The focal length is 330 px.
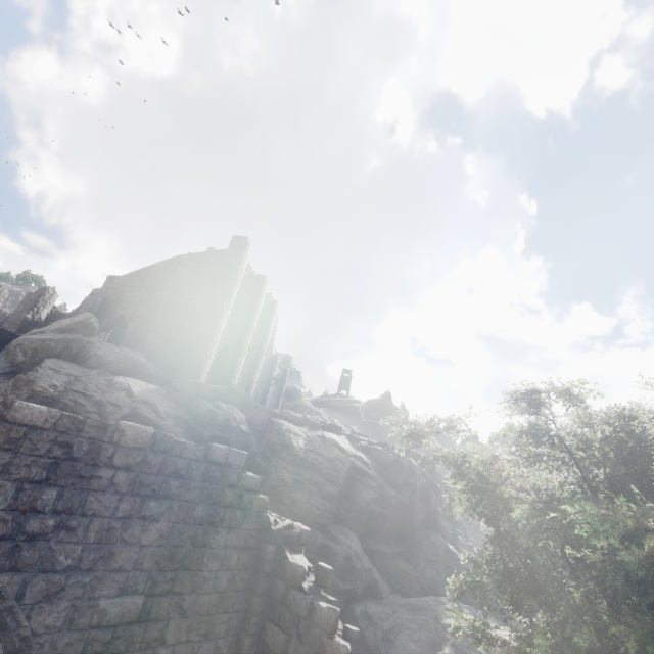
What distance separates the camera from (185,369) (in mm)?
21188

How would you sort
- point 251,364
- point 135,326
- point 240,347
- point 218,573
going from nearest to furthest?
1. point 218,573
2. point 135,326
3. point 240,347
4. point 251,364

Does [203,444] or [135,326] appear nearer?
[203,444]

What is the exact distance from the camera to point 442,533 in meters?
20.1

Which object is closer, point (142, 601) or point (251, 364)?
point (142, 601)

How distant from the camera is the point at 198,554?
7238 mm

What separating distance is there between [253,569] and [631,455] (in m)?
9.34

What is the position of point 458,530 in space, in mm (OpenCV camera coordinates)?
(10547, 16375, 26266)

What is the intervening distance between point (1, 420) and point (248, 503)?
5.33 meters

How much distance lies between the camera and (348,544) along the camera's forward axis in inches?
557

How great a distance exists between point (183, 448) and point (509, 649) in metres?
7.30

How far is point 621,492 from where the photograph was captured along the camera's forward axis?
25.3 feet

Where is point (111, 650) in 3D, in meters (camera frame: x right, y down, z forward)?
(-3.85, 5.80, 5.86)

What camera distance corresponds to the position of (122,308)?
24328 mm

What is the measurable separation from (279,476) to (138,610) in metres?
9.15

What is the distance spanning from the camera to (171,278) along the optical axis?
25.1m

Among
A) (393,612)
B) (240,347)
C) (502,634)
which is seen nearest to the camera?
(393,612)

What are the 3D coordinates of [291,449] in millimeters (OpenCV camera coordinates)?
(-1707, 5914, 15836)

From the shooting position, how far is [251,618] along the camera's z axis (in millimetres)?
7605

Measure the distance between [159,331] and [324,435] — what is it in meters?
13.9

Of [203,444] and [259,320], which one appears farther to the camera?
[259,320]

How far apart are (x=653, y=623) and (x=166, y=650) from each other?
832 cm

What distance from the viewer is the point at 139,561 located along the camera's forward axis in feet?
21.0
